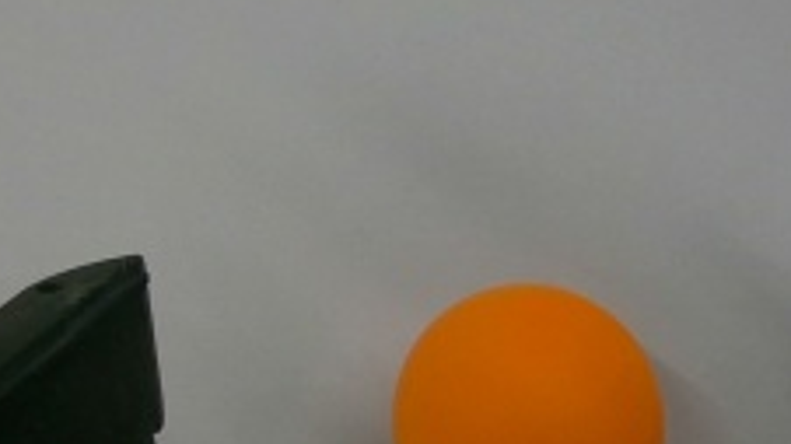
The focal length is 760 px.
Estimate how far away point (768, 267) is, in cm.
14.9
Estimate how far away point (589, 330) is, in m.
0.109
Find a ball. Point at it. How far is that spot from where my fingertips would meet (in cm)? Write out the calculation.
Where the fingertips would meet: pixel (520, 281), depth ~ 11.2 cm
Ball: pixel (526, 417), depth ~ 10.3 cm
Forward = object depth - fingertip depth = 10.3 - 11.2 = -0.9 cm
Right of the fingertips ~ 0.0 cm
Down from the fingertips ~ 1.8 cm
Distance = sqrt(forward**2 + right**2 + down**2) = sqrt((-0.9)**2 + 0.0**2 + 1.8**2) = 2.0 cm
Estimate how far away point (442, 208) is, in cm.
15.3
